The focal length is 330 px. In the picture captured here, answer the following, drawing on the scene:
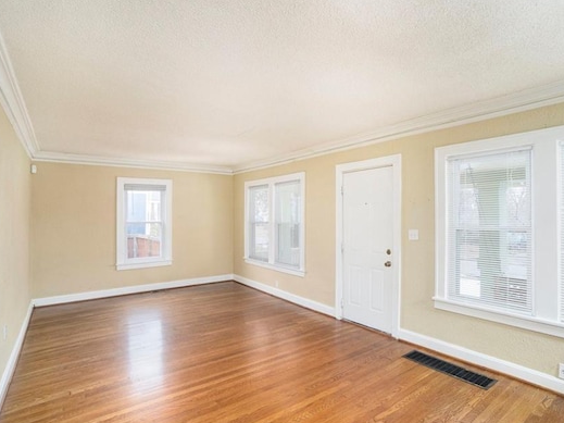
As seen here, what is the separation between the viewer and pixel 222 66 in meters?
2.37

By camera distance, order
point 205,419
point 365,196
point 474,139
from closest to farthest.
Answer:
point 205,419 < point 474,139 < point 365,196

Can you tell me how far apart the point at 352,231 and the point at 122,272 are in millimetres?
4308

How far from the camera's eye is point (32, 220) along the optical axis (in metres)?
5.34

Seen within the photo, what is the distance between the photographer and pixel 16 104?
10.2ft

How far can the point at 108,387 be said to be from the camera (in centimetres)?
282

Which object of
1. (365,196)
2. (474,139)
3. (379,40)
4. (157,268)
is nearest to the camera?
(379,40)

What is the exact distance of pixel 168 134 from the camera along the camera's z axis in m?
4.29

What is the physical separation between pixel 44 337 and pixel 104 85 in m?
3.16

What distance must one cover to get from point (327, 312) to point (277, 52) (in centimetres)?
369

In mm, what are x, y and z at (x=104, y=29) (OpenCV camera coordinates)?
(-1013, -1041, 1946)

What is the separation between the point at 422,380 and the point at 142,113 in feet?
12.2

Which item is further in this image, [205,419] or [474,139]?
[474,139]

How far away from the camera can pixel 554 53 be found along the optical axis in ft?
6.90

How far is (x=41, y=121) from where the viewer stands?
378 cm

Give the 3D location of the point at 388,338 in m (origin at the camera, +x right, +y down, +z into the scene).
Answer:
(1.26, 1.50, 3.79)

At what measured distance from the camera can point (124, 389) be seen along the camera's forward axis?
9.13ft

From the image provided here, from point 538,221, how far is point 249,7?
277 centimetres

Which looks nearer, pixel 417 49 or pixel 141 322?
pixel 417 49

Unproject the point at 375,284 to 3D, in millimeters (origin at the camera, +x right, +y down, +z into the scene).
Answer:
(1201, 932, 4114)

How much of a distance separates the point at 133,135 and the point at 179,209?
2553 mm

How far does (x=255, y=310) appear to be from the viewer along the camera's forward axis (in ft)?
16.6

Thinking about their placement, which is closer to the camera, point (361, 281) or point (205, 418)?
point (205, 418)
